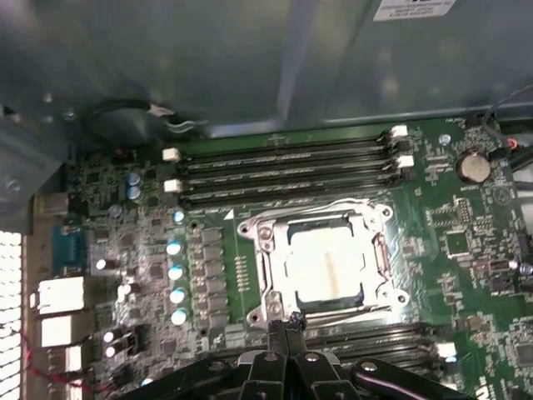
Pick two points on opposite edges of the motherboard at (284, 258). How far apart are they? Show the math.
True span ≈ 30.3 cm
Endpoints: (54, 258), (527, 258)
Apparent span = 527 − 54 = 473 px
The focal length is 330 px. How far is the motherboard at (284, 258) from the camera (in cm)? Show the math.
Distance = focal length × true span ÷ apparent span = 330 × 30.3 ÷ 473 = 21.1 cm
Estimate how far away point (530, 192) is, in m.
0.244
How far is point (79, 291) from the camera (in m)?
0.176
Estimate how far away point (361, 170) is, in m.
0.222
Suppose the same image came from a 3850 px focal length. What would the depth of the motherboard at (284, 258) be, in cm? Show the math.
Distance = focal length × true span ÷ apparent span = 3850 × 30.3 ÷ 473 = 246.6 cm
